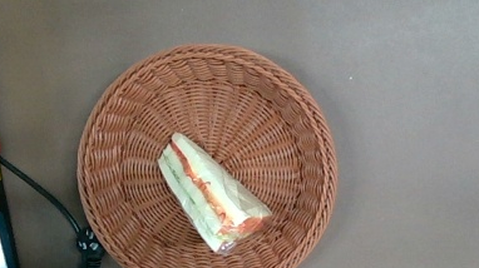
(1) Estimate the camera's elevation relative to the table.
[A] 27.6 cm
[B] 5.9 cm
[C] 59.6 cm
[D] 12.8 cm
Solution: C
